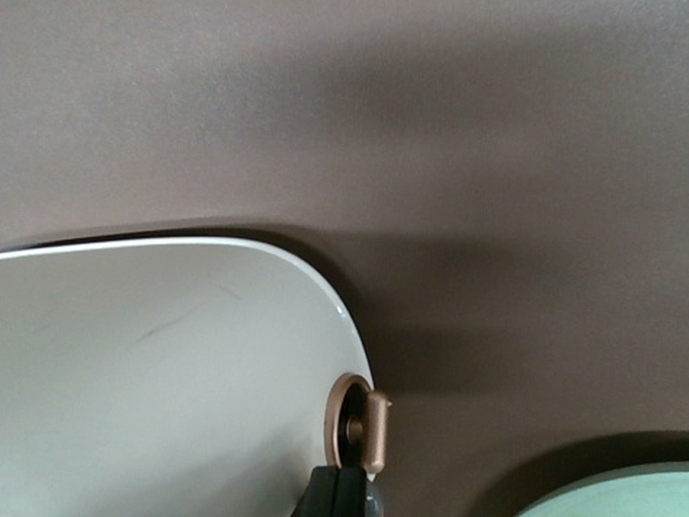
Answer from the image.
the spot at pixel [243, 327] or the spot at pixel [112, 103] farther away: spot at pixel [112, 103]
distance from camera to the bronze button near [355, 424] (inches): 7
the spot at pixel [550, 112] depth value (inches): 7
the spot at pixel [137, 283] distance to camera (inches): 8
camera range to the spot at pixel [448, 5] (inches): 7
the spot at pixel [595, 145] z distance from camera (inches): 7
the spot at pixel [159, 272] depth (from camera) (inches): 8
